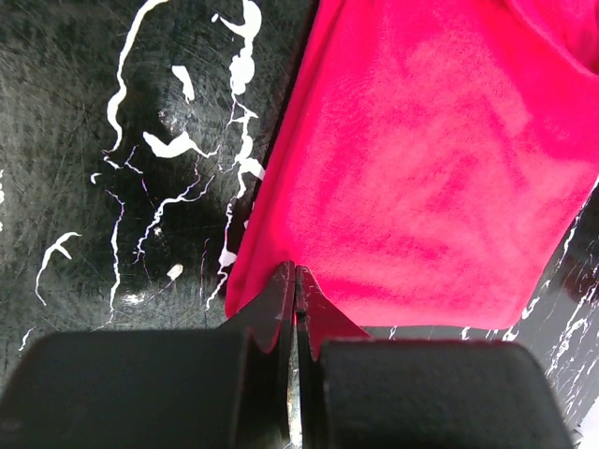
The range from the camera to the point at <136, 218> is 124 mm.
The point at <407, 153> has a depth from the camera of 163 mm.
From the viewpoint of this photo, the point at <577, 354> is 436 mm away.
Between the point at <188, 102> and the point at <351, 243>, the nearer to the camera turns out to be the point at <188, 102>.
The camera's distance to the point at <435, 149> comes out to 170 mm.
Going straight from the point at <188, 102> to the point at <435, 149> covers 112 mm.
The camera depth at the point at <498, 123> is 183 mm.
